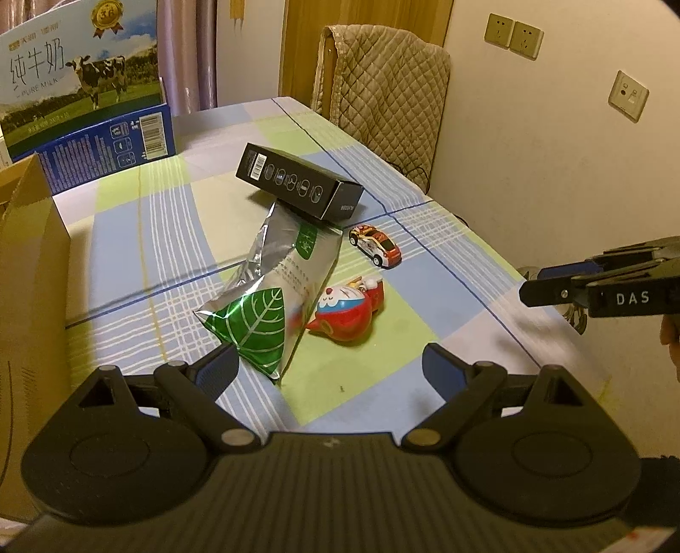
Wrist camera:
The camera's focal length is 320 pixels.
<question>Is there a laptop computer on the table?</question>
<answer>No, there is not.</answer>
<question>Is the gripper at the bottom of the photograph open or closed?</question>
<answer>The gripper is open.</answer>
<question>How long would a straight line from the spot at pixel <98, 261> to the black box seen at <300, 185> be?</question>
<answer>About 24.5 centimetres.</answer>
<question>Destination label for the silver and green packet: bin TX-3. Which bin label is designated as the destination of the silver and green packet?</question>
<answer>TX-3</answer>
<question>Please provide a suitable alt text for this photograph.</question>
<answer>A robotic gripper faces a table with a checked cloth, on which various small items and packages rest.</answer>
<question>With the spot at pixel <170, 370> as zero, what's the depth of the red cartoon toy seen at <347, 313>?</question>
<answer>About 15.1 centimetres.</answer>
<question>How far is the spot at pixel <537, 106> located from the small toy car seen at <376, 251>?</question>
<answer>About 65.7 centimetres.</answer>
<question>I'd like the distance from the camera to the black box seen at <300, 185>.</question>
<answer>About 31.3 centimetres.</answer>
